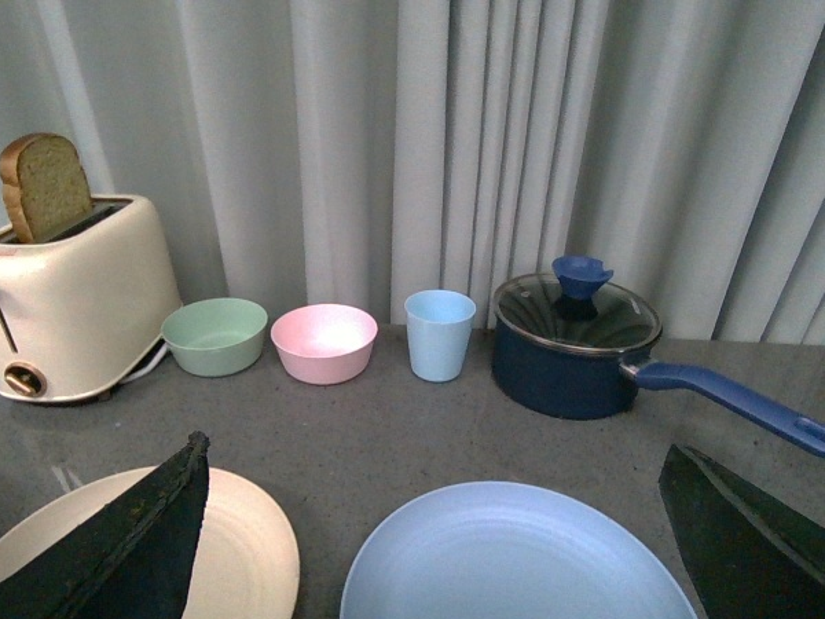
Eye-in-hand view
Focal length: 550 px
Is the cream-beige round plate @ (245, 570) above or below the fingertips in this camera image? In the camera image, the cream-beige round plate @ (245, 570) is below the fingertips.
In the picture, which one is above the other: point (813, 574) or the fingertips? The fingertips appear above point (813, 574) in the picture.
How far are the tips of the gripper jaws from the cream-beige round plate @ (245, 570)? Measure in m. Looks like 0.330m.
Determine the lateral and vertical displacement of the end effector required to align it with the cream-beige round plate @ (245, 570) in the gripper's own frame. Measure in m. You'd move 0.106m left and 0.261m down.
